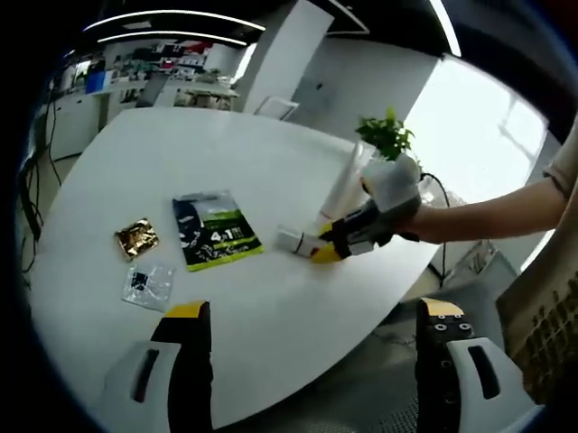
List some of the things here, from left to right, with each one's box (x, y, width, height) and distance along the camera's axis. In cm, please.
1. green potted plant: [196, 69, 25, 15], 280.8 cm
2. gray chair: [255, 97, 44, 24], 116.0 cm
3. green potted plant: [356, 107, 59, 54], 93.4 cm

